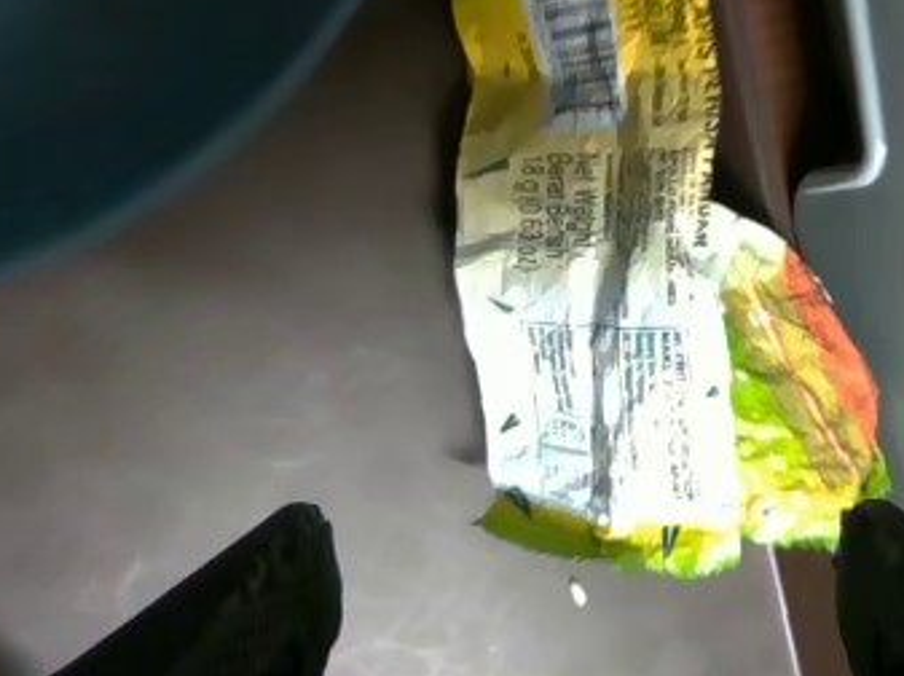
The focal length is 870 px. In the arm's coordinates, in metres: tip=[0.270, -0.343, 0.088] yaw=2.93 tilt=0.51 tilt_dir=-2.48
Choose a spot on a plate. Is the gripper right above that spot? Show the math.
Plate: at (38, 25)
Where the gripper would land: (423, 370)
Offset right in the image ≈ -0.067 m
Offset up in the image ≈ 0.065 m
Image right, in the arm's axes = (cos(yaw), sin(yaw)) = (cos(2.93), sin(2.93)) = (-0.978, 0.210)
Image up, in the arm's axes = (-sin(yaw), cos(yaw)) = (-0.210, -0.978)
Move = offset right * image right + offset up * image up = -0.067 * (-0.978, 0.210) + 0.065 * (-0.210, -0.978) = (0.052, -0.078) m
Target = tip + move = (0.270, -0.343) + (0.052, -0.078) = (0.322, -0.421) m
Length of the move = sqrt(0.052^2 + (-0.078)^2) = 0.094 m
Lined up (within 0.02 m)? 0.094 >= 0.02, so no
